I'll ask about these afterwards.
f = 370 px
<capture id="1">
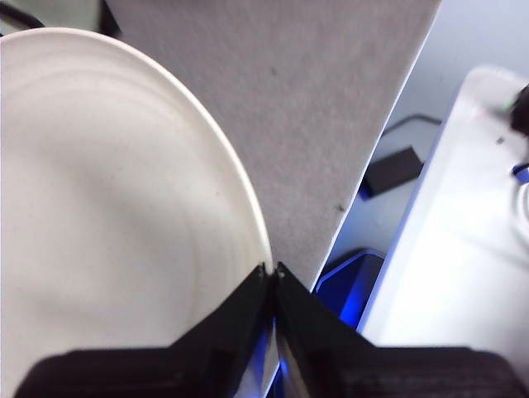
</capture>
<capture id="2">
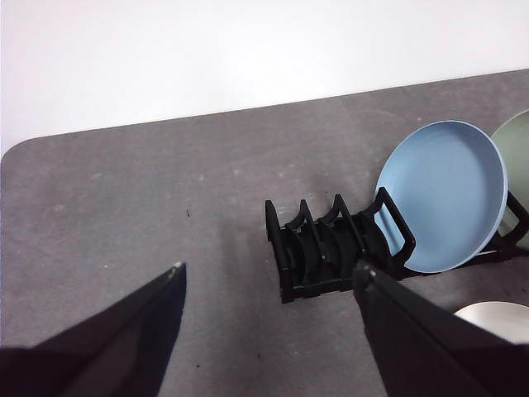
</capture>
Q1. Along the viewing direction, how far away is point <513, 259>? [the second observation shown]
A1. The distance between the camera and point <513, 259> comes out to 0.546 m.

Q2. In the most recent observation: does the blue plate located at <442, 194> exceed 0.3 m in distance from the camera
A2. yes

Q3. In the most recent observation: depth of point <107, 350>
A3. The camera sees point <107, 350> at a depth of 0.080 m.

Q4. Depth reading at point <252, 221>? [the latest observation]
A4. Point <252, 221> has a depth from the camera of 0.611 m.

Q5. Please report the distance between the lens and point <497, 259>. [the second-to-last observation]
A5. The camera sees point <497, 259> at a depth of 0.338 m.

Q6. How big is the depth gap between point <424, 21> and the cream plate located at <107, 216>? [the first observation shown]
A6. Behind the cream plate located at <107, 216>, at a greater camera distance, sits point <424, 21>, by 0.241 m.

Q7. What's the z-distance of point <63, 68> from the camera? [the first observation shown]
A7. Along the camera's viewing axis, point <63, 68> is 0.148 m out.

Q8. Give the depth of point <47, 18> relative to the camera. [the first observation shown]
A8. Point <47, 18> lies at roughly 0.328 m from the camera.

